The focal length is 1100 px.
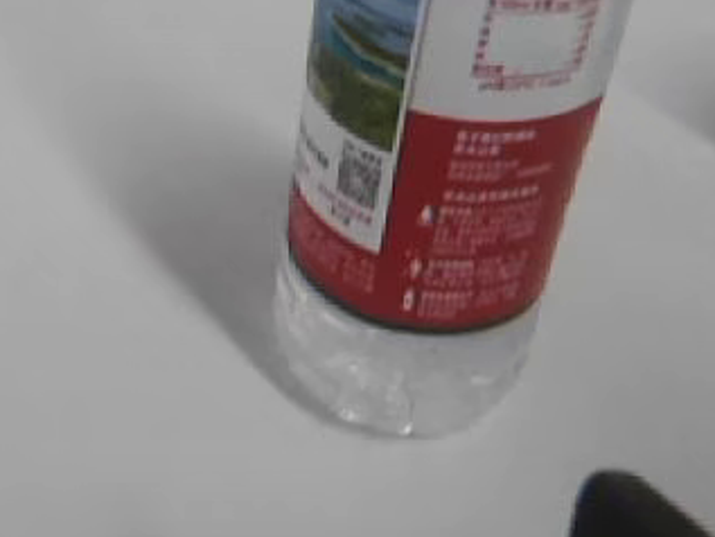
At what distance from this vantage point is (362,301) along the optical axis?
252mm

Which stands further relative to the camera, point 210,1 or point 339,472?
point 210,1

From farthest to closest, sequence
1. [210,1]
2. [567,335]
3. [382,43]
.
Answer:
1. [210,1]
2. [567,335]
3. [382,43]

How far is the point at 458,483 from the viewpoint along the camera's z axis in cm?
26.3

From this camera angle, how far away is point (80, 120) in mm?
366

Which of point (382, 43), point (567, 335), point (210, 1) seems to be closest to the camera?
point (382, 43)

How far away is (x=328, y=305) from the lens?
25.9 centimetres

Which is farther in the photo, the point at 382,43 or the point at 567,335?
the point at 567,335

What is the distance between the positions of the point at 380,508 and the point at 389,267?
2.20 inches

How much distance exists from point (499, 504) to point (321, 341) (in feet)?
0.180

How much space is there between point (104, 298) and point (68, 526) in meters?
0.075

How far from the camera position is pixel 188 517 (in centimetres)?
24.6

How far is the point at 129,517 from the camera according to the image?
0.244 metres

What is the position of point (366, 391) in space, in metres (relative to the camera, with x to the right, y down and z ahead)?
(0.002, 0.029, 0.263)

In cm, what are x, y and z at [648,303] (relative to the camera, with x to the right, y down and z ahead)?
(8.2, 1.0, 32.5)

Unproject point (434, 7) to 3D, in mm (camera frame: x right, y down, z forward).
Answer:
(14, -48, 204)

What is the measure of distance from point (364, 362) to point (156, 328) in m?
0.063

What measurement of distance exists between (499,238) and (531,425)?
64mm

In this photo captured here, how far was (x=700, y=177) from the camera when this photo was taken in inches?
15.09

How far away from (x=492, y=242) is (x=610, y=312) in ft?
0.305

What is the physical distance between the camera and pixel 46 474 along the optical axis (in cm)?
25.0

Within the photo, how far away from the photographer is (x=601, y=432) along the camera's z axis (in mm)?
282

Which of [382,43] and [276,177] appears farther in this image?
[276,177]
